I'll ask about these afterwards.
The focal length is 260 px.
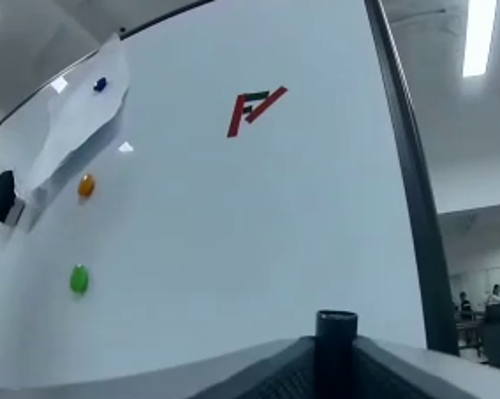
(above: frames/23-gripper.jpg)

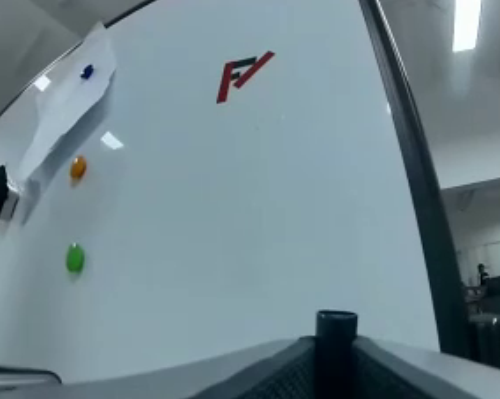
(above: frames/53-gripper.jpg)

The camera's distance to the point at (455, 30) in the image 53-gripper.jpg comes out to 1.4 m.
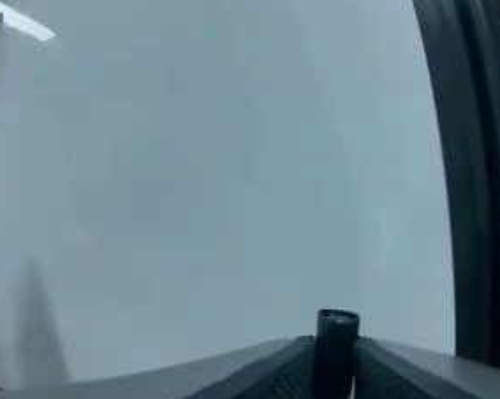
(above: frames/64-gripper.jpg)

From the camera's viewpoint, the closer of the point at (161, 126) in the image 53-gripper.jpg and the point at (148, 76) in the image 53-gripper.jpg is the point at (161, 126) in the image 53-gripper.jpg.
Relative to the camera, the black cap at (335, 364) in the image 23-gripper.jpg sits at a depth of 0.1 m.
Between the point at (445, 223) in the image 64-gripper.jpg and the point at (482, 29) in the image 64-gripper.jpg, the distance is 0.1 m.
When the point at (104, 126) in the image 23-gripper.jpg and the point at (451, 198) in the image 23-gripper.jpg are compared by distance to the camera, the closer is the point at (104, 126) in the image 23-gripper.jpg.
